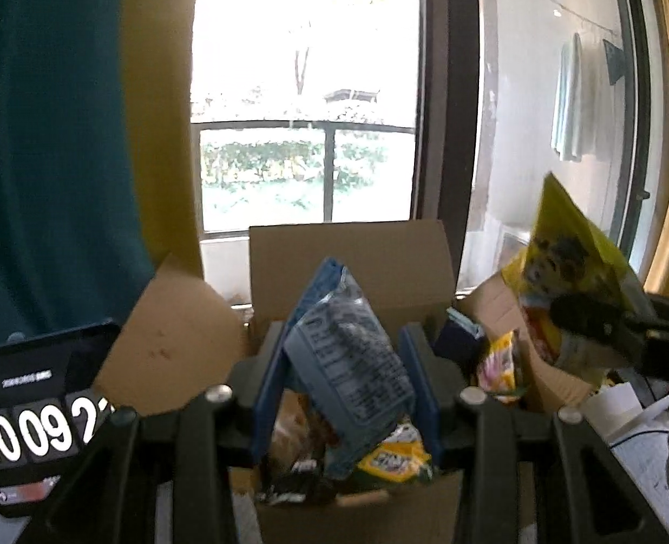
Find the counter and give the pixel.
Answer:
(642, 474)

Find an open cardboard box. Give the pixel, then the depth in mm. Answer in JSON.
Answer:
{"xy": [351, 534], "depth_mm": 173}

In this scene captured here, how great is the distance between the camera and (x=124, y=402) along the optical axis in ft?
0.47

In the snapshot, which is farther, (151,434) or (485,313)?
(485,313)

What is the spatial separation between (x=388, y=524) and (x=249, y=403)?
182 mm

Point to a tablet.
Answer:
(15,420)

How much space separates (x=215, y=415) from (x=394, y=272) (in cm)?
36.5

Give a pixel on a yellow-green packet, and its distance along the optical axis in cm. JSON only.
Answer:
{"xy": [396, 460], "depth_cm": 22.5}

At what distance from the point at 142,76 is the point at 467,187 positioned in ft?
1.43

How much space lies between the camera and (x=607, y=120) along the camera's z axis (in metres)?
1.12

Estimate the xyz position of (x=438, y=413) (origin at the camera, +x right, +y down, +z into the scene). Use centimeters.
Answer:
(2.5, 3.5, 7.3)

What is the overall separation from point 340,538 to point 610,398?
0.36m

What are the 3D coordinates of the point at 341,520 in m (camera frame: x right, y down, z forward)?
(0.003, 0.161, 0.170)

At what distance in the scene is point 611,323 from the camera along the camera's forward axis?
4.98 inches

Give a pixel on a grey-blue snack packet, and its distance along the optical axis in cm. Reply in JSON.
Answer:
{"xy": [345, 361], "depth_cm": 9.6}

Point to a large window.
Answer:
(307,90)

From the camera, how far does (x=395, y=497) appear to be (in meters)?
0.18

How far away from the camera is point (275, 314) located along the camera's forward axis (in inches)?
15.11

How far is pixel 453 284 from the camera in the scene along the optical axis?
0.43 m

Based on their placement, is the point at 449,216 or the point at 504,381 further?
the point at 449,216

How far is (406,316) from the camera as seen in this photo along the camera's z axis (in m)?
0.42

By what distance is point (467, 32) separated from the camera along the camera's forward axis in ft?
1.16

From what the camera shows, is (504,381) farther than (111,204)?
Yes
